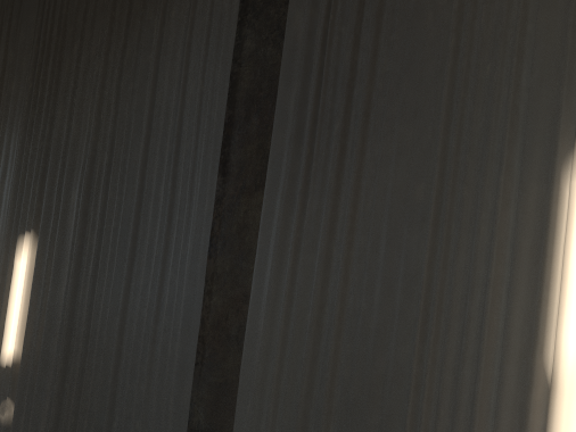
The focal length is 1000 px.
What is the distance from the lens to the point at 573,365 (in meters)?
8.01

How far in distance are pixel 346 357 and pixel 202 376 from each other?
2.60 meters

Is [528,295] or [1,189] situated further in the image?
[1,189]

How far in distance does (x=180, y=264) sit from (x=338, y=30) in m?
3.40

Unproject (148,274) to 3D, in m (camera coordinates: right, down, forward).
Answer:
(-1.76, 0.76, 13.07)

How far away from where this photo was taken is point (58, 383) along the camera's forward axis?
13959mm

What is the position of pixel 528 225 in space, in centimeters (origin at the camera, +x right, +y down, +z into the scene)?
(210, 7, 873)

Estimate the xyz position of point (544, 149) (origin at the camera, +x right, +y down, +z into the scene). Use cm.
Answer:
(225, -59, 886)

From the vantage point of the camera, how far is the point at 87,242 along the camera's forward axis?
14.5 m

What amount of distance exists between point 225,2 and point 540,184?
579 cm

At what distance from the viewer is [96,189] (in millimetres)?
14503

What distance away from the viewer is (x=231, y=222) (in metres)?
12.3

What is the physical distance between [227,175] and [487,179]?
13.9ft

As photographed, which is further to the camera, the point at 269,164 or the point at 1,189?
the point at 1,189

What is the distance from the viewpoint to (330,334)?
33.8ft

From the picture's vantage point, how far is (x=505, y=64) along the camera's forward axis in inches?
373

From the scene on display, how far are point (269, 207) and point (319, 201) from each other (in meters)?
0.80

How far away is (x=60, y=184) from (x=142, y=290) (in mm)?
3004

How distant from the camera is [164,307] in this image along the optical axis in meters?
12.6

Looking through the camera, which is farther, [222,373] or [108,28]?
[108,28]

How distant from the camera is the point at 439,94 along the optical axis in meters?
10.0

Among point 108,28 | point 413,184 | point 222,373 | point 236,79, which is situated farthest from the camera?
point 108,28

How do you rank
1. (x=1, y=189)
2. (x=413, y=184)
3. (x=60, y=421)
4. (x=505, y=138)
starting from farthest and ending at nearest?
(x=1, y=189) → (x=60, y=421) → (x=413, y=184) → (x=505, y=138)
